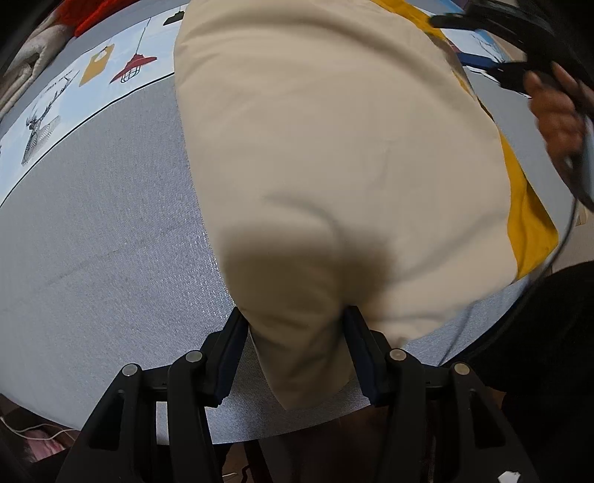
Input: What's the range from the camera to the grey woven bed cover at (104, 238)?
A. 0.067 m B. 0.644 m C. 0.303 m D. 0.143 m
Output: D
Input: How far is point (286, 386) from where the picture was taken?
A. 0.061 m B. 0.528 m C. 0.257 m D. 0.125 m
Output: D
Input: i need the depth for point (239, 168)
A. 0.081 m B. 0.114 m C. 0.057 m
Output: B
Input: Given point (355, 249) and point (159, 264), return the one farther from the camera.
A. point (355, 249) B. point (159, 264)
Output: B
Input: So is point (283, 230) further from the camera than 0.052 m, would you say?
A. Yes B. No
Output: A
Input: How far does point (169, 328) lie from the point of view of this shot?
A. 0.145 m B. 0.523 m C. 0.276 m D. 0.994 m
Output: A
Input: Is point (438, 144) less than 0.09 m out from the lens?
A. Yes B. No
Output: B
